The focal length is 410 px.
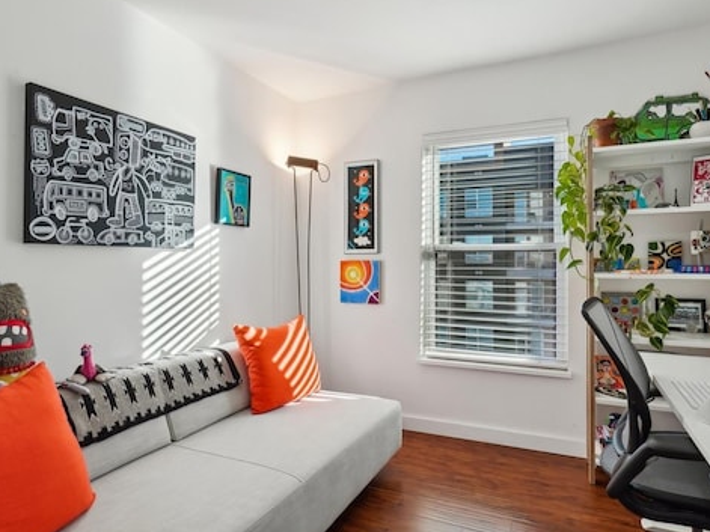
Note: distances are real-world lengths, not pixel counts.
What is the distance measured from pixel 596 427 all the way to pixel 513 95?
2092mm

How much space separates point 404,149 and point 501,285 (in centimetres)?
119

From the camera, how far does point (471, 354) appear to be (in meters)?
2.80

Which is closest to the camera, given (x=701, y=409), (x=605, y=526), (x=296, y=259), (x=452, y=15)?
(x=701, y=409)

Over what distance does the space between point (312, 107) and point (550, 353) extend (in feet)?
8.38

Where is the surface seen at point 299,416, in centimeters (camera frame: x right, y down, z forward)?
(-27, 75, 208)

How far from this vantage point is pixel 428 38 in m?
2.35

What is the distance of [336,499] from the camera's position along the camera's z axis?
5.64 feet

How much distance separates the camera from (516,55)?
97.7 inches

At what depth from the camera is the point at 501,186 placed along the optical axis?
2.69 meters

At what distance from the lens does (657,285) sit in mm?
2202

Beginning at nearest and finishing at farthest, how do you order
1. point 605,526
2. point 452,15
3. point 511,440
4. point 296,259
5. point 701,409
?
1. point 701,409
2. point 605,526
3. point 452,15
4. point 511,440
5. point 296,259

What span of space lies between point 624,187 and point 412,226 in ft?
4.41

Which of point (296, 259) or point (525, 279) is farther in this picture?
point (296, 259)

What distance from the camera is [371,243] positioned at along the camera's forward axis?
9.99 ft

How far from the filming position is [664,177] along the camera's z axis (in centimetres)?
217

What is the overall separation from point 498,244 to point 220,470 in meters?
2.05

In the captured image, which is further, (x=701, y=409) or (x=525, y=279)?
(x=525, y=279)

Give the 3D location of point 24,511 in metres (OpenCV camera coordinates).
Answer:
(-0.86, 0.65, 1.17)

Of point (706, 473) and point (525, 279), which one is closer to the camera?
point (706, 473)

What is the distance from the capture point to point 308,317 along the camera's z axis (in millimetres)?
3326

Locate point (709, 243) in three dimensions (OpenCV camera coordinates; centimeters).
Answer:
(189, -12, 201)

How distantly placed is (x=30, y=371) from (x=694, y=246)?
2.99m
